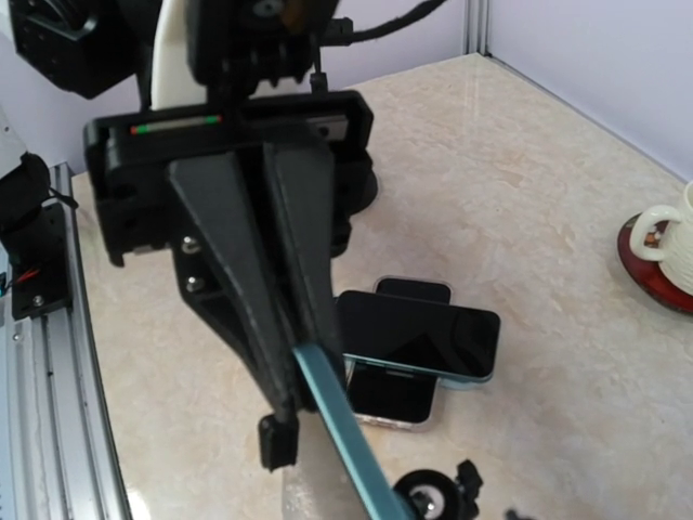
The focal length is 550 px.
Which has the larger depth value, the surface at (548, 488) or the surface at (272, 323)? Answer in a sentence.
The farther one is the surface at (548, 488).
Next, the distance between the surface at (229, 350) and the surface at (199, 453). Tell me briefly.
Roughly 4.1 inches.
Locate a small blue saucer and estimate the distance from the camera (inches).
I can't see the small blue saucer here.
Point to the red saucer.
(652, 278)
